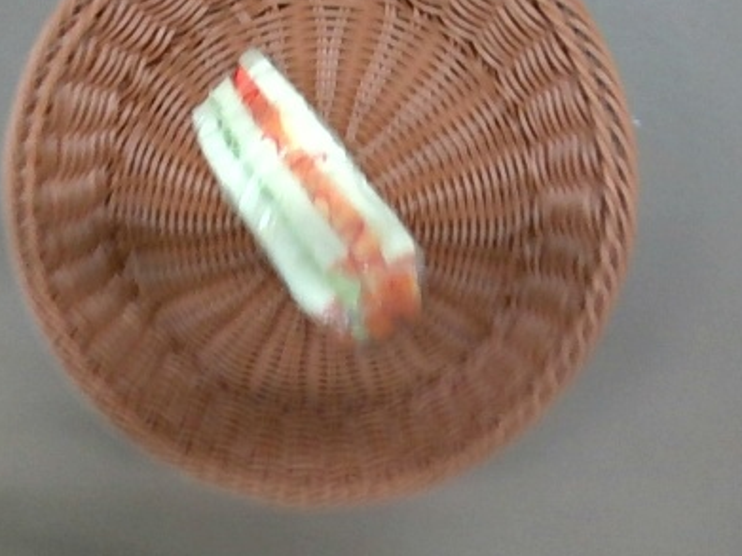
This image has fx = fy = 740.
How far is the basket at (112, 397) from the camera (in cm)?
34.1
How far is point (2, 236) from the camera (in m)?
0.40
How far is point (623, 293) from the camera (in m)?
0.40
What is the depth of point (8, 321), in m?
0.42
